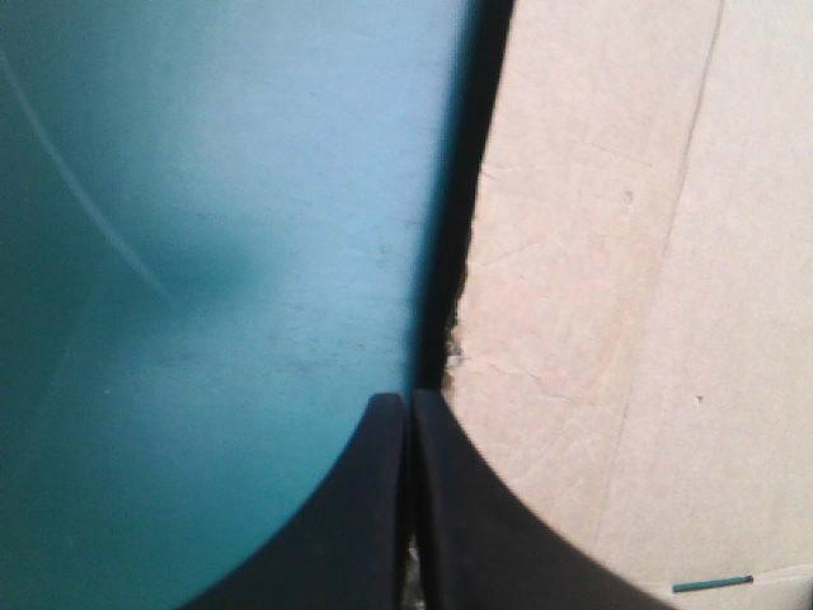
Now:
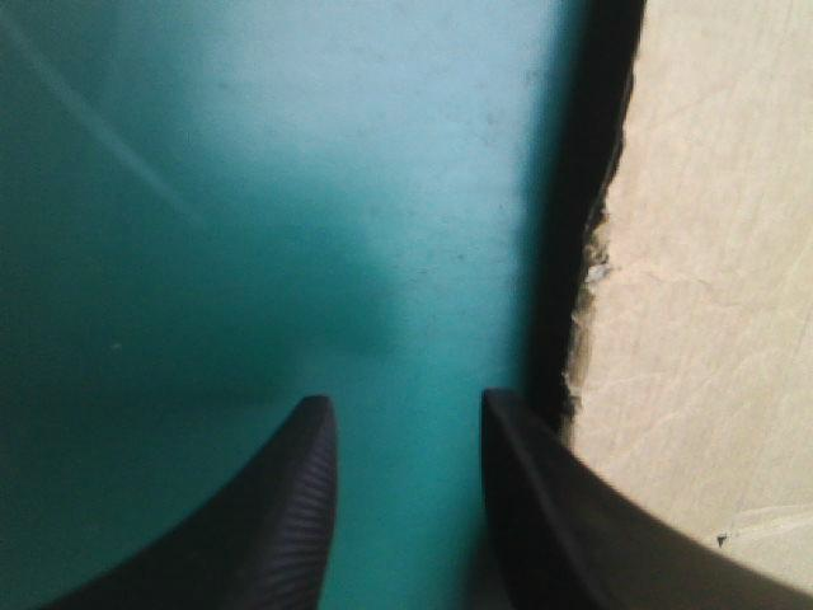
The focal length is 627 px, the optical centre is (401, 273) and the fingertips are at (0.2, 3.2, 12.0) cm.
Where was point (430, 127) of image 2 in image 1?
[340, 252]
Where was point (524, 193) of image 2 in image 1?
[406, 304]
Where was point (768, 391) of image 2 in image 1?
[597, 473]
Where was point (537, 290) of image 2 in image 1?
[415, 374]
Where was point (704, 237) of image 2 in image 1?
[531, 343]
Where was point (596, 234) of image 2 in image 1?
[452, 333]
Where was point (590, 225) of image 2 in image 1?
[448, 327]
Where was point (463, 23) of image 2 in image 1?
[362, 186]
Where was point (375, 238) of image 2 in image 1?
[298, 327]
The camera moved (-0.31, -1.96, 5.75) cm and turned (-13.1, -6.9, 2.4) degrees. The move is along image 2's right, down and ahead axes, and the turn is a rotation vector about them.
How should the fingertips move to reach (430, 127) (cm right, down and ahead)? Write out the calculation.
In image 1: (340, 252)
Lens distortion: small
Without the rotation = (340, 252) rotated by (13.1, 6.9, -2.4) degrees = (411, 106)
Shift in y = 106 - 127 = -21 px
Pixels from centre = 106 - 273 = -167 px
Depth = (focal length * move down - pixels from centre * move ahead) / shift = (627 * (-1.96) - (-167) * 5.75) / (-21) = (-1228.92 - (-960.25)) / (-21) = -268.67 / (-21) = 12.8 cm
Right of the camera = (x - centre x) * depth / focal length = (430 - 401) * 12.8 / 627 = 0.6 cm
Down from the camera = (y - centre y) * depth / focal length = (127 - 273) * 12.8 / 627 = -3.0 cm
Offset = (right, down, depth) - fingertips = (0.6, -3.0, 12.8) - (0.2, 3.2, 12.0) = (0.4, -6.2, 0.8) cm
Between the fingers? no
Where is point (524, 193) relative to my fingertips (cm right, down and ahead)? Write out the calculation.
In image 1: (406, 304)
Lens distortion: small
Without the rotation = (406, 304) rotated by (13.1, 6.9, -2.4) degrees = (481, 157)
Shift in x = 481 - 524 = -43 px
Pixels from centre = 481 - 401 = 80 px
Depth = (focal length * move right - pixels from centre * move ahead) / shift = (627 * (-0.31) - 80 * 5.75) / (-43) = (-194.37 - 460) / (-43) = -654.37 / (-43) = 15.2 cm
Right of the camera = (x - centre x) * depth / focal length = (524 - 401) * 15.2 / 627 = 3.0 cm
Down from the camera = (y - centre y) * depth / focal length = (193 - 273) * 15.2 / 627 = -1.9 cm
Offset = (right, down, depth) - fingertips = (3.0, -1.9, 15.2) - (0.2, 3.2, 12.0) = (2.8, -5.1, 3.2) cm
Between the fingers? no
